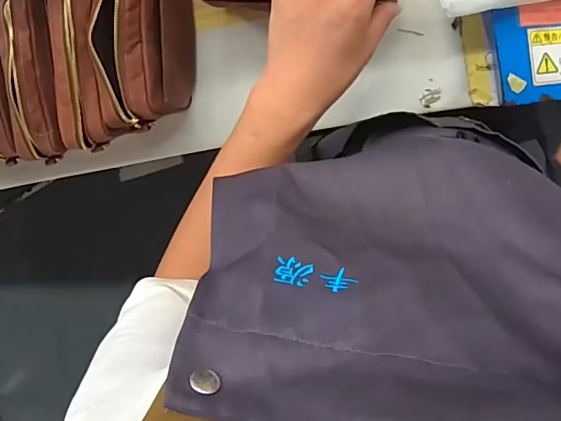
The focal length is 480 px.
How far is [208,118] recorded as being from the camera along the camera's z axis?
54.0cm

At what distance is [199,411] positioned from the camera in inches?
6.77

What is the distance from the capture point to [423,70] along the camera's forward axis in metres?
0.482

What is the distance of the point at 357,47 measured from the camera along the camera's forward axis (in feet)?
1.094

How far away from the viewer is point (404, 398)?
16.8 centimetres

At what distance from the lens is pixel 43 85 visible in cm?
44.6

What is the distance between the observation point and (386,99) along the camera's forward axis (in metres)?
0.502

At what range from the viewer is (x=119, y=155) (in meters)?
0.568
